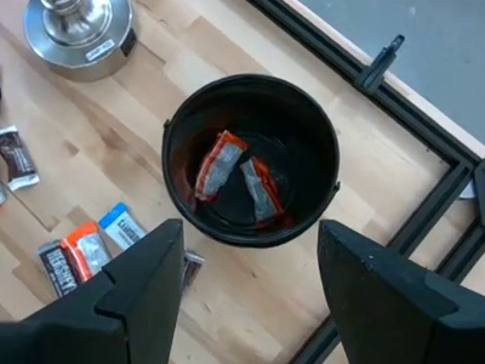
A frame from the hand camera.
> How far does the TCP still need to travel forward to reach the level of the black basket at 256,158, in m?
0.319 m
